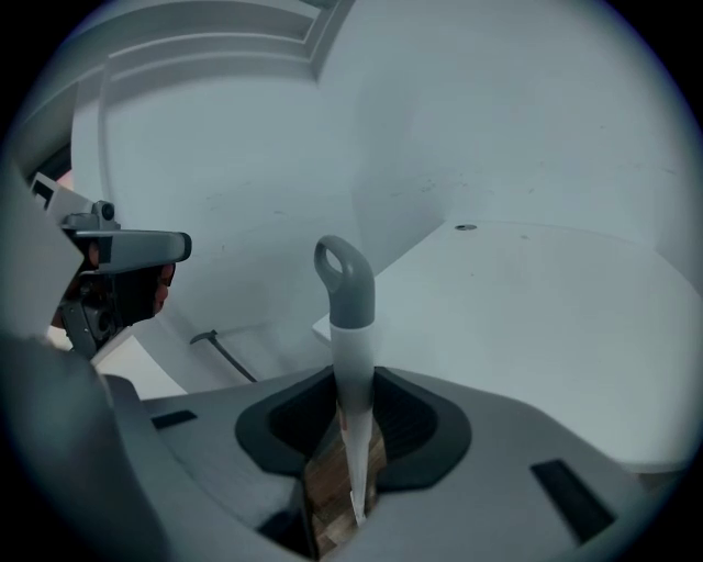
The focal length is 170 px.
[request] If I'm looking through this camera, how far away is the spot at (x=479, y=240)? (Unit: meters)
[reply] The camera is 0.347 meters from the spot at (x=479, y=240).
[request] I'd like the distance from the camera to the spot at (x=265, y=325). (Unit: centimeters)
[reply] The depth is 62.9 centimeters.
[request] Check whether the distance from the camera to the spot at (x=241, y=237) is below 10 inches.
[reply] No
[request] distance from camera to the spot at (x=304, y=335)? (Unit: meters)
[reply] The depth is 0.773 meters.
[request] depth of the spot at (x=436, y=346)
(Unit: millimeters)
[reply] Roughly 163 millimeters.
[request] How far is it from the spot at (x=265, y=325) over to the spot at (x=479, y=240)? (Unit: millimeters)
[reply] That's roughly 783 millimeters.
